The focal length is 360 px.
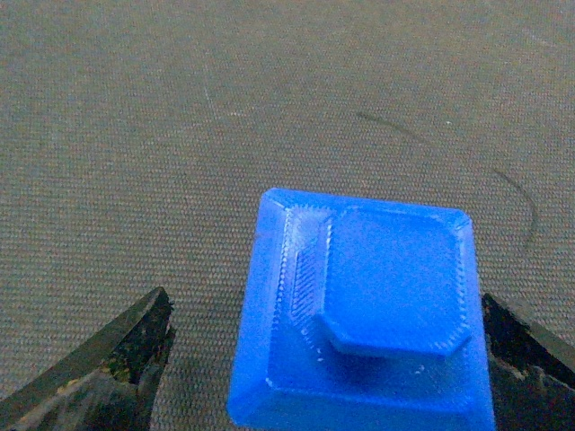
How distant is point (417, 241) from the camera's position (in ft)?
0.23

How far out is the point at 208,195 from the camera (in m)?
0.15

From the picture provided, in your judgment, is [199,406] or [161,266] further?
[161,266]

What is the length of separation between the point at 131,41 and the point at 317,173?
0.419 ft

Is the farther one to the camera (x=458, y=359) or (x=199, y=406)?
(x=199, y=406)

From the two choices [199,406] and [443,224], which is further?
[199,406]

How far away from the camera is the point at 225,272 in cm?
13.1

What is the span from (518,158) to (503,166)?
0.01 m

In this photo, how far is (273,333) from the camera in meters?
0.06

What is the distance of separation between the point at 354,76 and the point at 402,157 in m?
0.06

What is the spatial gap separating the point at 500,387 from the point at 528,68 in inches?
7.68

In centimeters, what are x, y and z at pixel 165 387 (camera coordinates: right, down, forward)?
(-3.9, 4.9, 10.8)

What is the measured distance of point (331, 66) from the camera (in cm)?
19.2

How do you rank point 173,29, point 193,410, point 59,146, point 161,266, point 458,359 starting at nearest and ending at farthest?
point 458,359, point 193,410, point 161,266, point 59,146, point 173,29

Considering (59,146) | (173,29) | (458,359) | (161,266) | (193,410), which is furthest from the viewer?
(173,29)

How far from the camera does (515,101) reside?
193mm

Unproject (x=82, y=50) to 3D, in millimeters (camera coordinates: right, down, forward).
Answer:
(-109, -89, 185)

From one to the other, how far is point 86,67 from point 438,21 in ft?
0.67

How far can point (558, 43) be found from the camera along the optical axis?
0.675ft

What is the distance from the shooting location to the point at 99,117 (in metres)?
0.17

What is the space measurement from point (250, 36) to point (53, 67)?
0.10 meters

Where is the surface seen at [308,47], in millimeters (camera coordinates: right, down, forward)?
(7, -97, 199)

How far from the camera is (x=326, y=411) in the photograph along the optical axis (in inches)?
2.42
